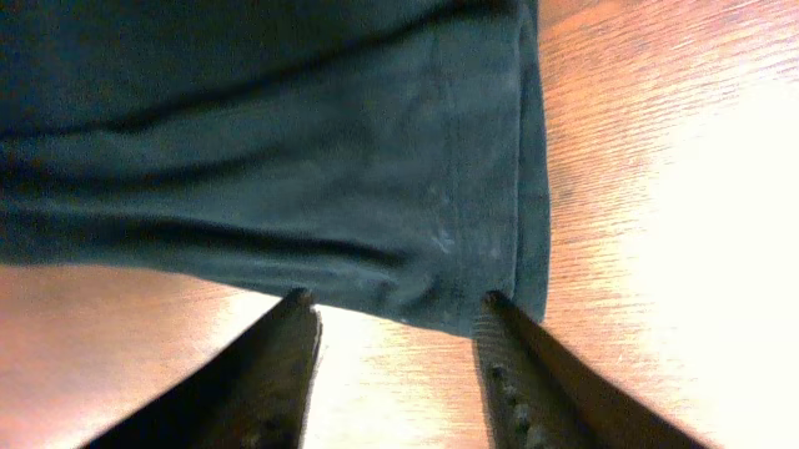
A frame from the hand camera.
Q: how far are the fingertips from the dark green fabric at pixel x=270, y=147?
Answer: Roughly 113 mm.
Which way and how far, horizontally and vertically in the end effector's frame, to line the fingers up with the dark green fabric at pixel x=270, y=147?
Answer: Left: 53 mm; up: 29 mm.
